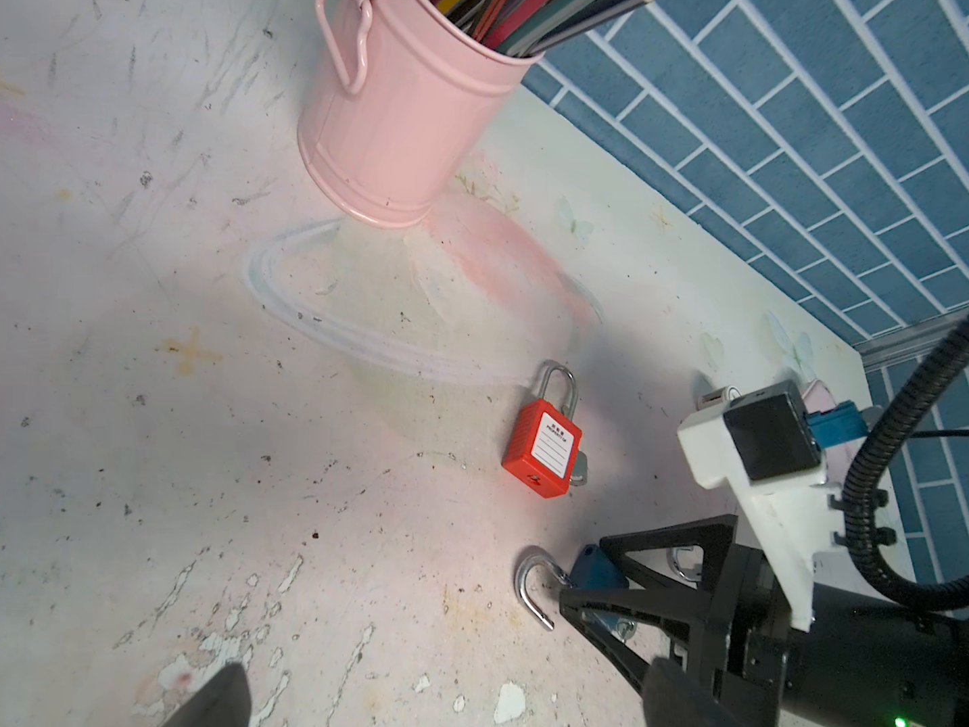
Q: How far are the gripper fingertips from the red padlock at (539, 460)?
A: 19.2 cm
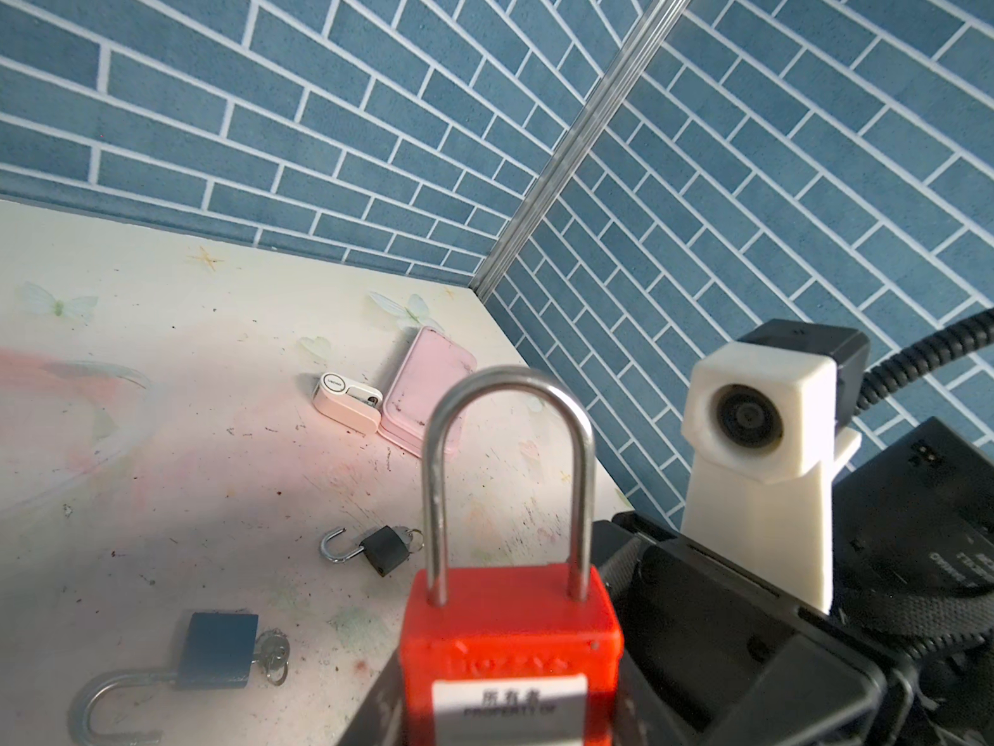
Q: How far are the gripper fingertips from the red padlock at (510, 651)?
A: 2.6 cm
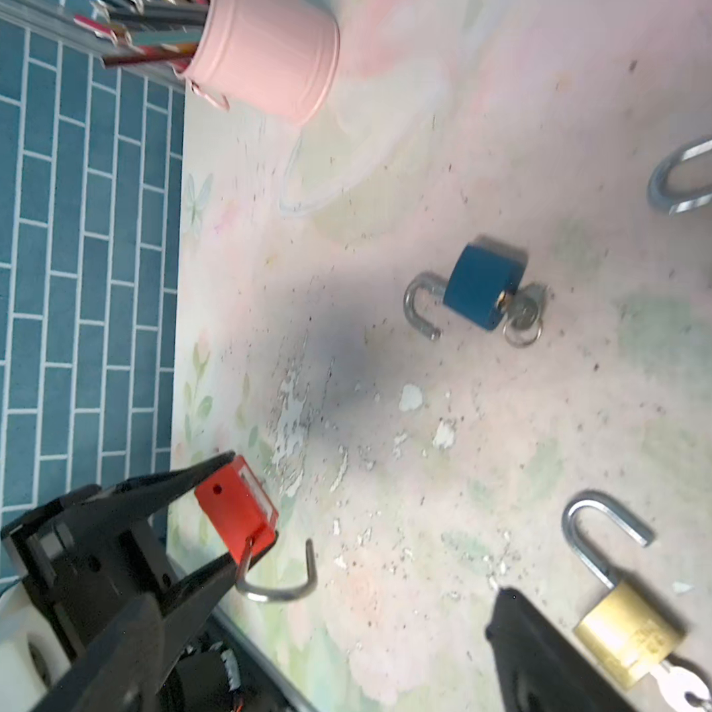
Q: How far are the gripper fingertips from the small brass padlock at (624, 631)?
A: 17.6 cm
